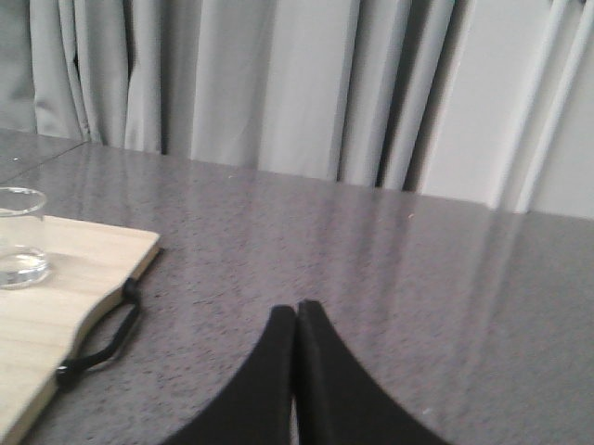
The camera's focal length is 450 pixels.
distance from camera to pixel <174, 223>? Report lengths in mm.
513 mm.
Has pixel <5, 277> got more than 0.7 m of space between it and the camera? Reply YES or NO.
NO.
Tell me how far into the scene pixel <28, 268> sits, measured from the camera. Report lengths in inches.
13.8 in.
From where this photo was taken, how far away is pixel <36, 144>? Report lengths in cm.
69.6 cm.
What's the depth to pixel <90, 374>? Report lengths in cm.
28.7 cm.
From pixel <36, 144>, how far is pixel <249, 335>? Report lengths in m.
0.540 m.
